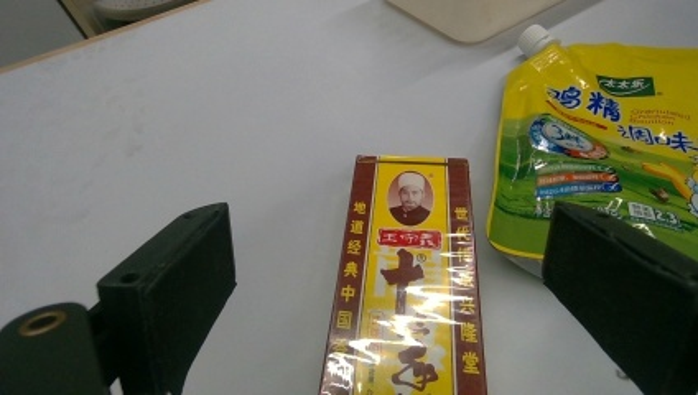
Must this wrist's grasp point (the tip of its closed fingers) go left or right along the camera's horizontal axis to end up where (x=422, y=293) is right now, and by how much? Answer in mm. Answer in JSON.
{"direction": "right", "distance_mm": 20}

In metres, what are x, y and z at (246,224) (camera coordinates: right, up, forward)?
(-0.058, -0.015, 0.199)

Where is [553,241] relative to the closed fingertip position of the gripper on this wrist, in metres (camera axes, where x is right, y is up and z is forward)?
(0.041, -0.003, -0.025)

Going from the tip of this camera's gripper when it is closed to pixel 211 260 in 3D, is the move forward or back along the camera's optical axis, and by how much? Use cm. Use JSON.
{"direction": "back", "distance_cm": 3.2}

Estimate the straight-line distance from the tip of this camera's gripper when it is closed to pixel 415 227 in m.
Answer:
0.053

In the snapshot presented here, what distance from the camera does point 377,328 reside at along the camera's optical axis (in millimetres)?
137

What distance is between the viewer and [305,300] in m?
0.170

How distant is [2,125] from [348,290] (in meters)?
0.307

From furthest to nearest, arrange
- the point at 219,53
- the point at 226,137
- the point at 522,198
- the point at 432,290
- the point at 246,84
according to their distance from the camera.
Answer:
the point at 219,53 > the point at 246,84 > the point at 226,137 > the point at 522,198 > the point at 432,290

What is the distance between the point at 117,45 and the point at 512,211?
1.212ft

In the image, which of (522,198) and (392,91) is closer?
(522,198)

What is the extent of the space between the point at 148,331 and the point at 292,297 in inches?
4.47

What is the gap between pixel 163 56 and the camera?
31.5 centimetres

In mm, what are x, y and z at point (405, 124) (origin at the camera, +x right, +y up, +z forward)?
(37, 49, 237)

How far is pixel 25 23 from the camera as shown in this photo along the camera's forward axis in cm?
102.1

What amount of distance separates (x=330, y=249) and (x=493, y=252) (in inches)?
3.21

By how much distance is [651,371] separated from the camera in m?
0.065

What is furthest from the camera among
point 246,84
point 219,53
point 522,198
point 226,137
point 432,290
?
point 219,53

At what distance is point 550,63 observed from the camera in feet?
0.795

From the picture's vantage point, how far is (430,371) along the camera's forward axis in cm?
12.6

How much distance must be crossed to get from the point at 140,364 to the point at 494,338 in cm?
13.8

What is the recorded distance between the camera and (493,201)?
165mm

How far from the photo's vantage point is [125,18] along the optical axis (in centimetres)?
153.6

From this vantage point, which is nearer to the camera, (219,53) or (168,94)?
(168,94)

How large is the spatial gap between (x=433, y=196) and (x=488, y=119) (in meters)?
0.094

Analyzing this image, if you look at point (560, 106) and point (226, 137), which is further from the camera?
point (226, 137)

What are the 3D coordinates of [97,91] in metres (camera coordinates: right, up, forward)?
(-0.206, 0.087, 0.290)
